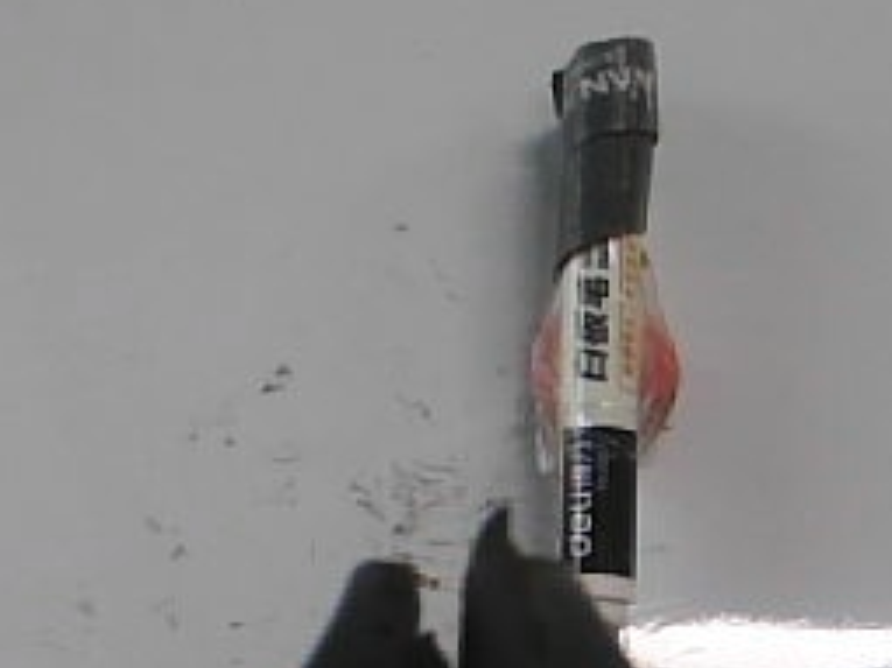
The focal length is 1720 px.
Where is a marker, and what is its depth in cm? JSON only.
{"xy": [603, 320], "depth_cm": 33.2}
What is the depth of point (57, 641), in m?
0.344
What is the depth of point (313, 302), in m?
0.361
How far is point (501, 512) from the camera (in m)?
0.343
